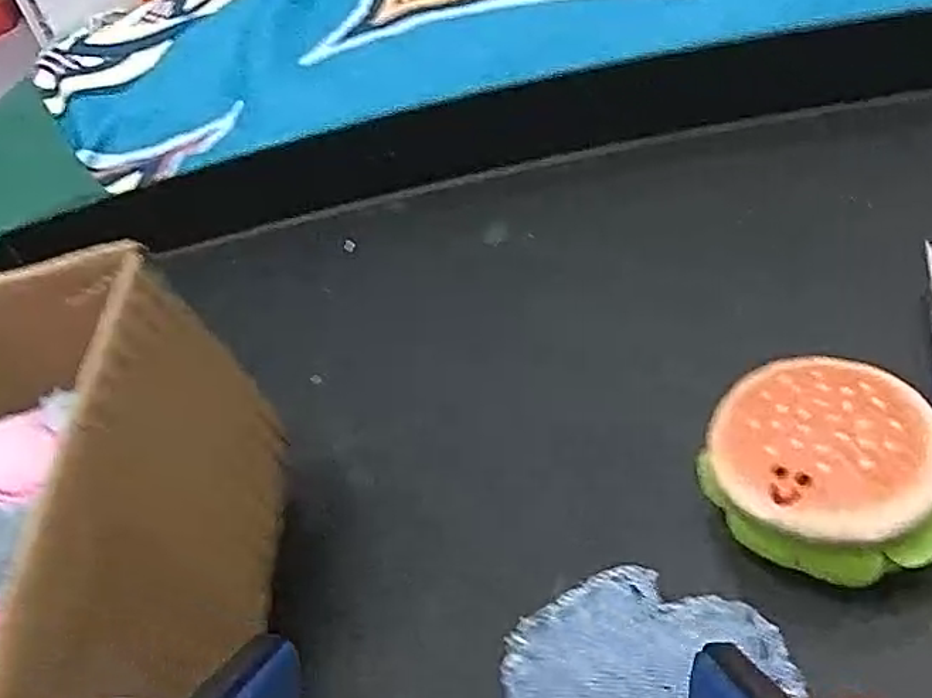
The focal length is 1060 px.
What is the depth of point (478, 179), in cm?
37.7
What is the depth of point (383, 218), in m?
0.382
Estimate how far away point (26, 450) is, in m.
0.233
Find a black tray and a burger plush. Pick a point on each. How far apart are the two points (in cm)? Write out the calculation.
Black tray: pixel (531, 322), depth ≈ 32.6 cm
Burger plush: pixel (833, 465), depth ≈ 22.5 cm
Offset in the image plane ≈ 7.4 cm
Depth offset = 32.6 − 22.5 = 10.1 cm
Total distance = √(offset in the image plane² + depth offset²) = √(7.4² + 10.1²) = 12.5 cm
